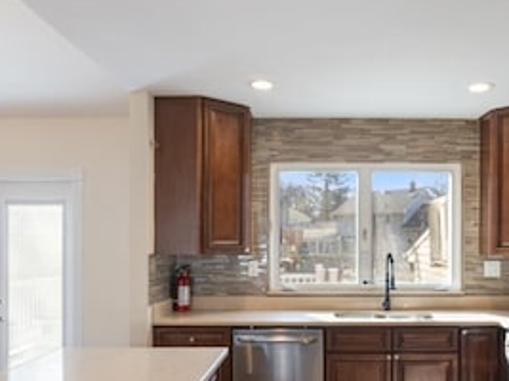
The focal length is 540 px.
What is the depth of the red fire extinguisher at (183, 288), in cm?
394.4
